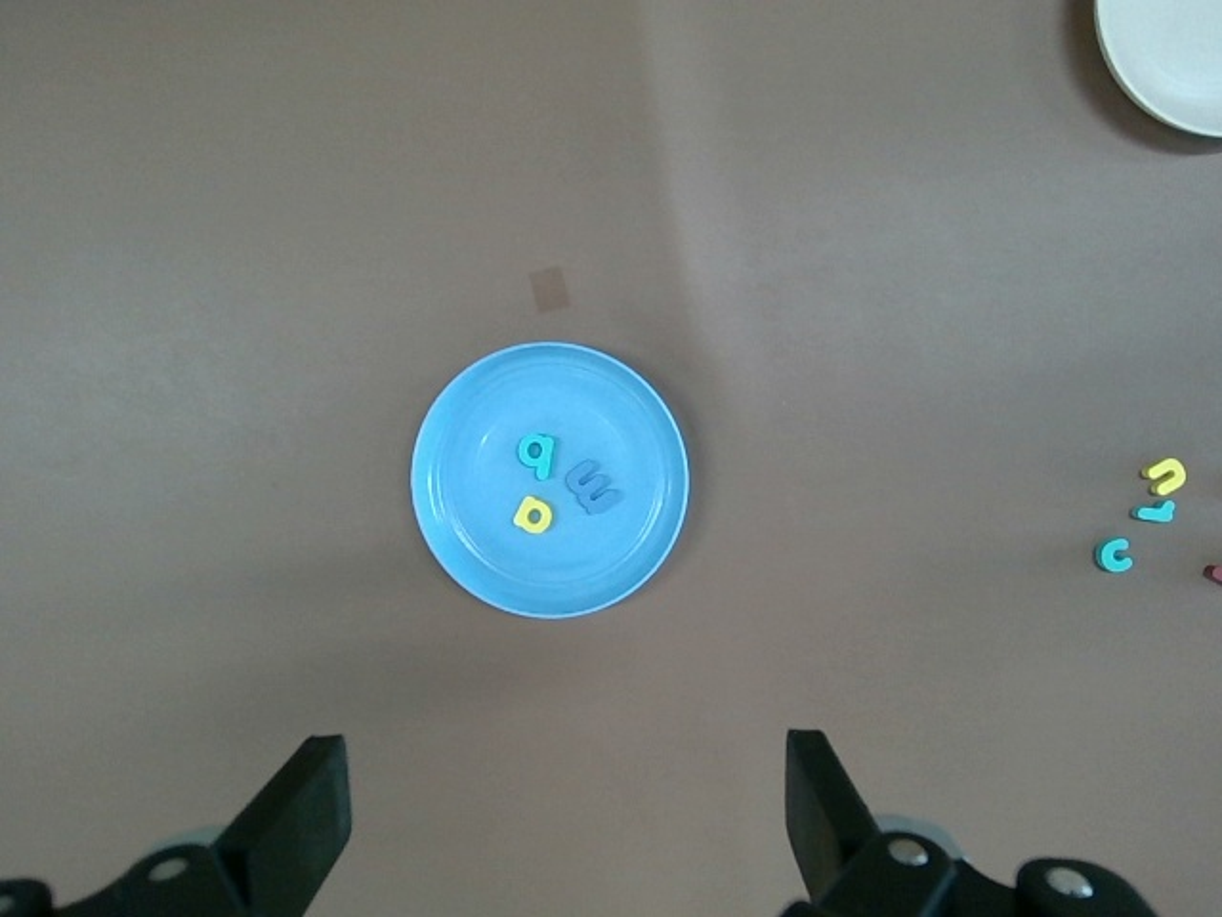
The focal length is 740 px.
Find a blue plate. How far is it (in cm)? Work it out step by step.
Pixel: (562, 535)
Edge pixels: (412, 497), (687, 463)
Size in the image = sqrt((687 - 412)^2 + (497 - 463)^2) = 277 px
Real size: about 19.8 cm
Distance = focal length * real size / size in the image = 740 * 19.8 / 277 = 52.9 cm
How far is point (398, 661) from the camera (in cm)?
56.5
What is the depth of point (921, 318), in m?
0.536
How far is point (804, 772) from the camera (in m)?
0.132
